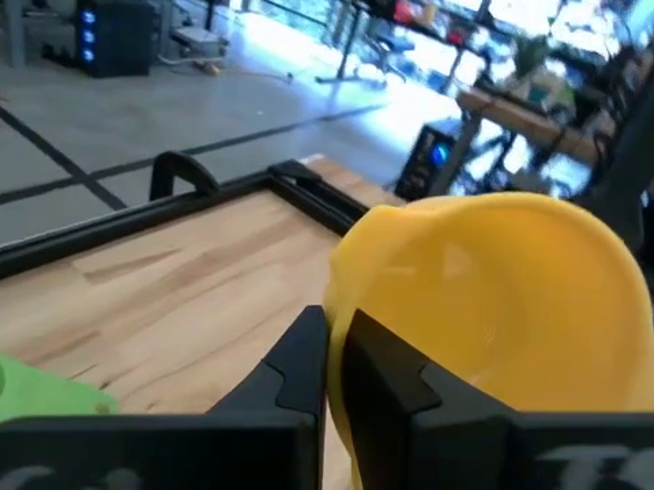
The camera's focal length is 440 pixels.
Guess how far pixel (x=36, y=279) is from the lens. Approximately 391 millimetres
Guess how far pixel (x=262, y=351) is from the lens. Approximately 403 millimetres
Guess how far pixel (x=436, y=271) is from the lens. Approximately 134 millimetres
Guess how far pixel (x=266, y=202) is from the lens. Approximately 635 millimetres
